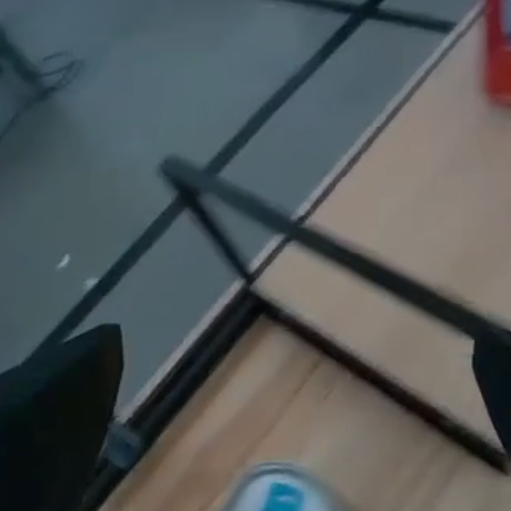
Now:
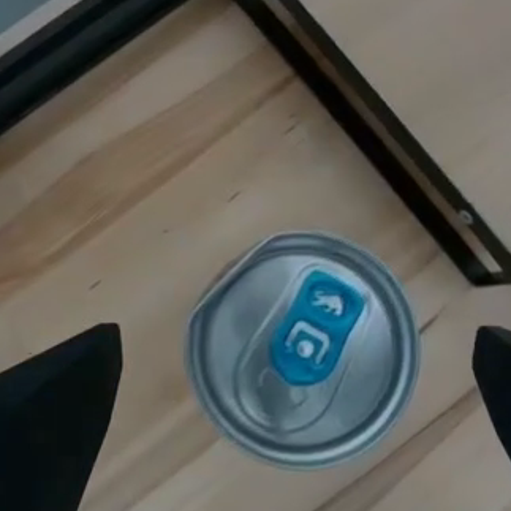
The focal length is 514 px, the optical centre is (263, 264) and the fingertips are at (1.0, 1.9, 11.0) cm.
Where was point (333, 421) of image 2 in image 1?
out of view
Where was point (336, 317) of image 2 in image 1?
[289, 506]
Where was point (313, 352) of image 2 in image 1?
out of view
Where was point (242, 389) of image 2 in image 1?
out of view
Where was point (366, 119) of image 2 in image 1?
[378, 372]
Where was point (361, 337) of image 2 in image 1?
out of view
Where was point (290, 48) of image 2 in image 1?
[315, 338]
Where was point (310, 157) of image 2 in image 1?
[346, 409]
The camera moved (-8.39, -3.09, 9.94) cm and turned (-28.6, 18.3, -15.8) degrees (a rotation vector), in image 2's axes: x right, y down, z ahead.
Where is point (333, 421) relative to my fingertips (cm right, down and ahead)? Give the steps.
Same point in image 1: out of view, so can't triangulate
Depth by eye ≈ 11.3 cm
Right of the camera = (x - centre x) * depth / focal length = (333 - 263) * 11.3 / 514 = 1.5 cm
Down from the camera = (y - centre y) * depth / focal length = (421 - 264) * 11.3 / 514 = 3.5 cm
Offset = (right, down, depth) - fingertips = (1.5, 3.5, 11.3) - (1.0, 1.9, 11.0) = (0.5, 1.6, 0.3) cm
Would closing now pinch that exact spot? maybe
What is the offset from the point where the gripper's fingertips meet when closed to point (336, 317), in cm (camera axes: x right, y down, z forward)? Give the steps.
Same point in image 1: (289, 506)
Lens distortion: small
Without the rotation = (289, 506) rotated by (28.6, -18.3, 15.8) degrees = (95, 215)
Shift in x = 95 - 336 = -241 px
Pixels from centre = 95 - 263 = -168 px
Depth = (focal length * move right - pixels from centre * move ahead) / shift = (514 * (-8.39) - (-168) * 9.94) / (-241) = (-4312.46 - (-1669.92)) / (-241) = -2642.54 / (-241) = 11.0 cm
Right of the camera = (x - centre x) * depth / focal length = (336 - 263) * 11.0 / 514 = 1.6 cm
Down from the camera = (y - centre y) * depth / focal length = (317 - 264) * 11.0 / 514 = 1.1 cm
Offset = (right, down, depth) - fingertips = (1.6, 1.1, 11.0) - (1.0, 1.9, 11.0) = (0.6, -0.8, 0.0) cm
Would closing now pinch that exact spot? yes
